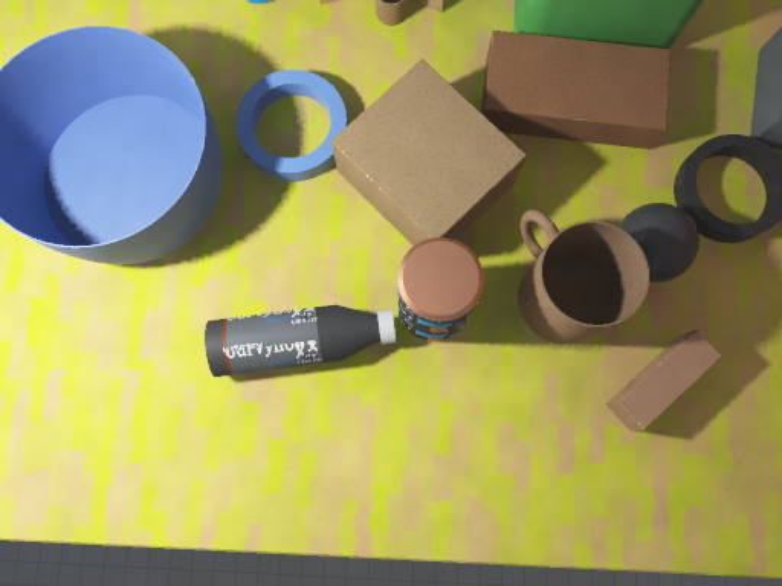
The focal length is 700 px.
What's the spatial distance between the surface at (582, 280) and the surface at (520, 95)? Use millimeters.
180 mm
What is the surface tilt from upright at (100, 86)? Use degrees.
12°
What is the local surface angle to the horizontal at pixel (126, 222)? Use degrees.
0°
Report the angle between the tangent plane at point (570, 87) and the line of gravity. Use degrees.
90°
